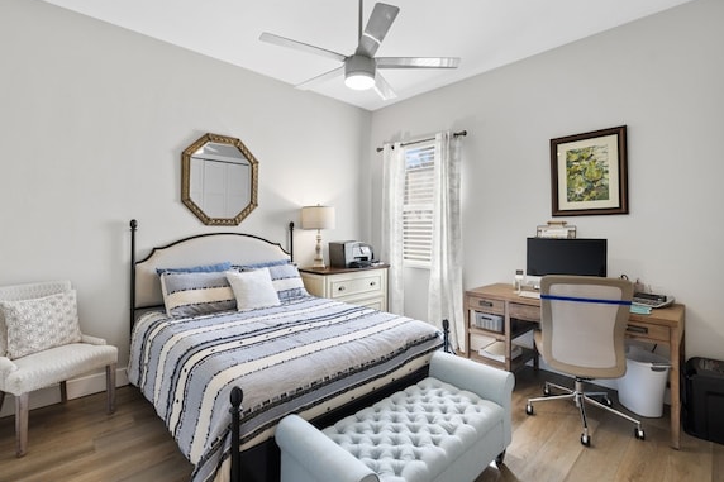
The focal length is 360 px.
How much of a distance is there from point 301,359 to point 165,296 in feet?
5.09

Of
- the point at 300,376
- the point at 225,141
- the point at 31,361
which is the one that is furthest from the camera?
the point at 225,141

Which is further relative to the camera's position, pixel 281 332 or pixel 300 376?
pixel 281 332

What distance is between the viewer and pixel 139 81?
3.04 metres

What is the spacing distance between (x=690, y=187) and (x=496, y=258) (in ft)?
5.08

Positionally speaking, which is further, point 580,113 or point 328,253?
point 328,253

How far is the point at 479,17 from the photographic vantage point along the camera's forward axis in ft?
8.63

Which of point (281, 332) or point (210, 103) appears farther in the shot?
point (210, 103)

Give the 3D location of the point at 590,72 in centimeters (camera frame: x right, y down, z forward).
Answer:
(188, -138, 289)

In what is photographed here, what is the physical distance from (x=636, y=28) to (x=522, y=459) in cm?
314

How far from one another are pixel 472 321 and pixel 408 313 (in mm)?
1374

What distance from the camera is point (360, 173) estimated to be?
187 inches

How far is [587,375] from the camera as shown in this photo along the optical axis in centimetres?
224

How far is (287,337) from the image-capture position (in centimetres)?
223

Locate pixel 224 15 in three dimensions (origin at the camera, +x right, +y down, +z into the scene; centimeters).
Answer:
(-102, -168, 271)

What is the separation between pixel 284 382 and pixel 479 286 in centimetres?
251

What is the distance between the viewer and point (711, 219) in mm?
2353

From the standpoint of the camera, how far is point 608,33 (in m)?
2.79

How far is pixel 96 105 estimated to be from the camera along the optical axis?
112 inches

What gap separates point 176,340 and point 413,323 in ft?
4.93

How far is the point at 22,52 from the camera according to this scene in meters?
2.57

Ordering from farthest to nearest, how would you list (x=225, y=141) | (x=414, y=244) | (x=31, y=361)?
(x=414, y=244), (x=225, y=141), (x=31, y=361)

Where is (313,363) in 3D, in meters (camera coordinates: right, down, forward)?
(-0.24, 0.62, 1.85)
